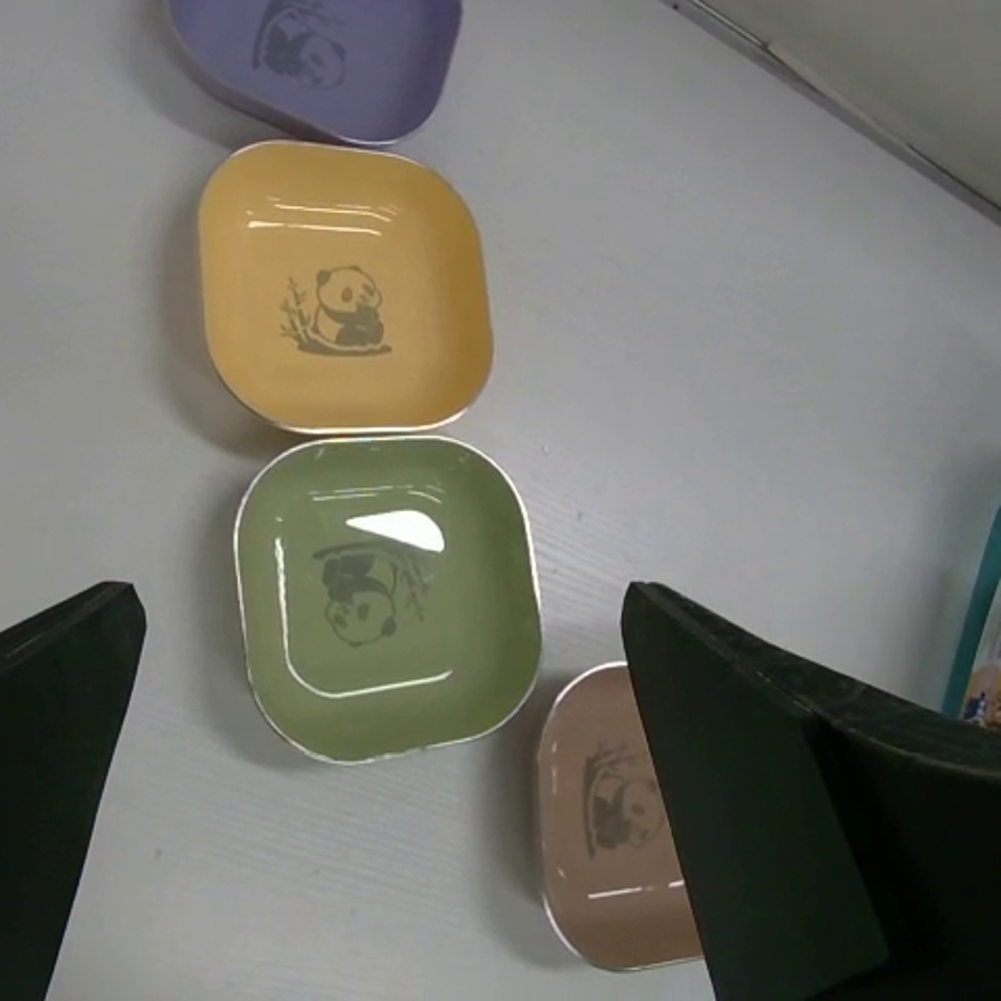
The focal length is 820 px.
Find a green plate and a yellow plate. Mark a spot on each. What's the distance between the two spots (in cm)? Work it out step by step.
Green plate: pixel (388, 593), depth ≈ 39.9 cm
Yellow plate: pixel (343, 259), depth ≈ 41.7 cm
Difference in the image plane ≈ 17.0 cm
Depth difference = 41.7 - 39.9 = 1.8 cm
Total distance = sqrt(difference in the image plane^2 + depth difference^2) = sqrt(17.0^2 + 1.8^2) = 17.1 cm
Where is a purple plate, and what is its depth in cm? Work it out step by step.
Position in the image: (347, 71)
Edge pixels: (197, 72), (447, 72)
Span in the image = 447 - 197 = 250 px
True span ≈ 13.1 cm
Distance from the camera = focal length * true span / span in the image = 820 * 13.1 / 250 = 43.0 cm
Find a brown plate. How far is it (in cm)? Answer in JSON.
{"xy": [616, 895], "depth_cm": 41.6}
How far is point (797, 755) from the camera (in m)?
0.085
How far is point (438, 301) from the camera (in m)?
0.427
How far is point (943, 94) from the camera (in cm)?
57.5
